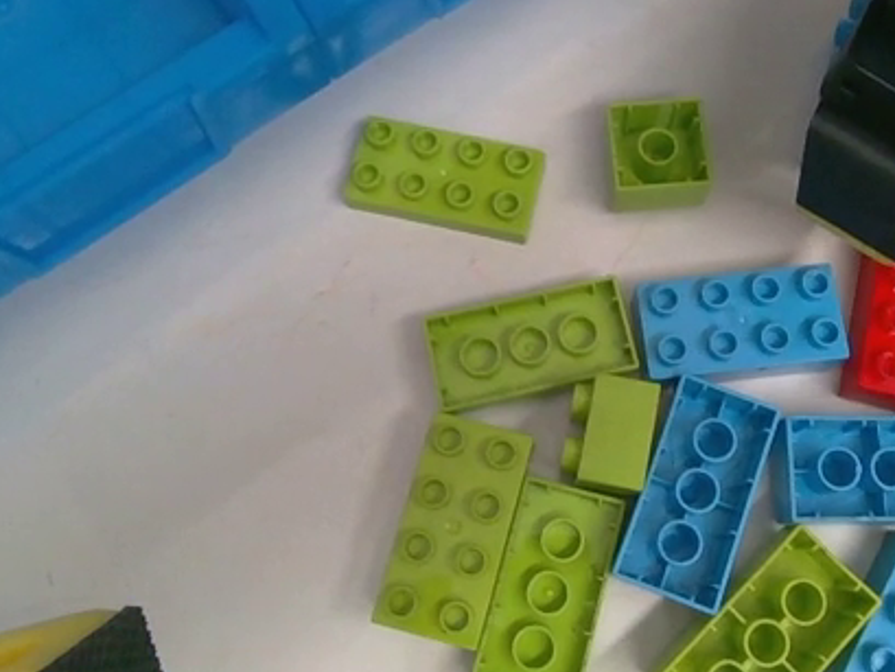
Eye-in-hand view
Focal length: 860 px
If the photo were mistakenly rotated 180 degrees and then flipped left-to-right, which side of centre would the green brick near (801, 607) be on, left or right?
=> right
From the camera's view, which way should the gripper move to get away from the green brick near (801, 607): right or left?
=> left
